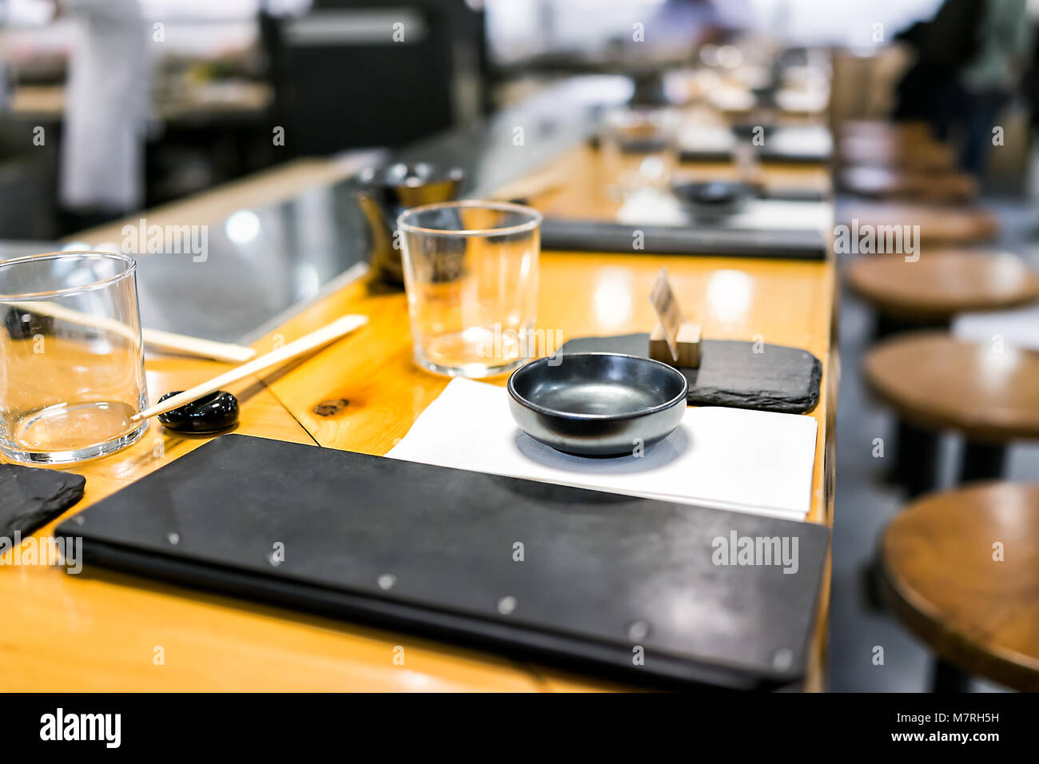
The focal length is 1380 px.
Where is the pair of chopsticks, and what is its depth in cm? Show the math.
Location: (145, 332)
Endpoints: (6, 304), (249, 358)
Span in pixels = sqrt((249 - 6)^2 + (358 - 304)^2) = 249 px
True span: about 14.2 cm
Depth = focal length * true span / span in pixels = 1380 * 14.2 / 249 = 78.7 cm
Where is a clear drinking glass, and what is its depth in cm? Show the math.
Location: (471, 285)
Endpoints: (467, 201), (474, 376)
Span in pixels = sqrt((474 - 467)^2 + (376 - 201)^2) = 175 px
True span: about 9.8 cm
Depth = focal length * true span / span in pixels = 1380 * 9.8 / 175 = 77.3 cm
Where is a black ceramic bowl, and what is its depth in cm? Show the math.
Location: (598, 403)
Endpoints: (510, 400), (685, 403)
Span in pixels = sqrt((685 - 510)^2 + (403 - 400)^2) = 175 px
True span: about 8.5 cm
Depth = focal length * true span / span in pixels = 1380 * 8.5 / 175 = 67.0 cm
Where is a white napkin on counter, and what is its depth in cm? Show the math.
Location: (661, 472)
Endpoints: (408, 431), (810, 472)
Span in pixels = sqrt((810 - 408)^2 + (472 - 431)^2) = 404 px
True span: about 18.9 cm
Depth = focal length * true span / span in pixels = 1380 * 18.9 / 404 = 64.6 cm
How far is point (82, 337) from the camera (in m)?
0.685
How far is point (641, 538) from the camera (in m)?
0.567
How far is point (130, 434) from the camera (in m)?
0.677
